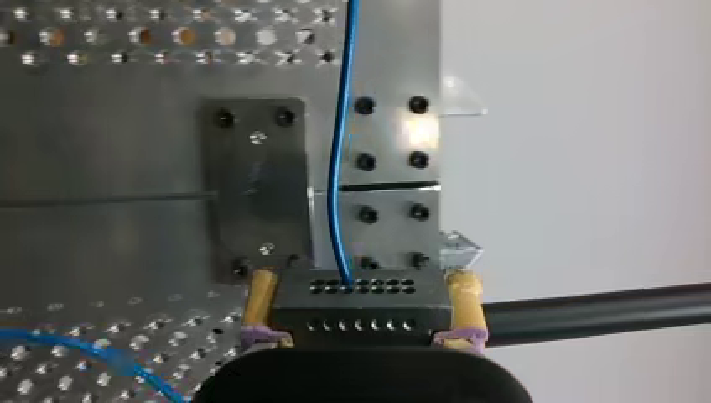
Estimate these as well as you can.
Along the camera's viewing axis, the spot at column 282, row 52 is 26 cm out.
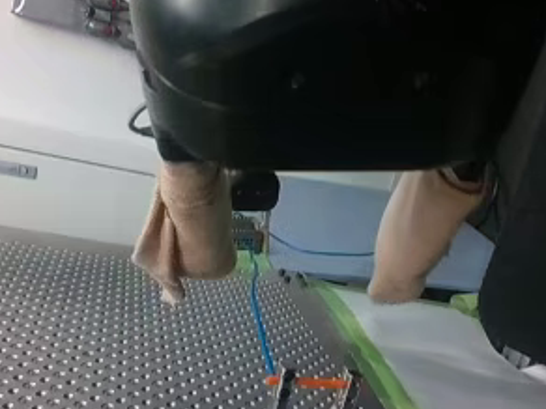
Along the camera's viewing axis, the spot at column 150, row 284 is 70 cm out.
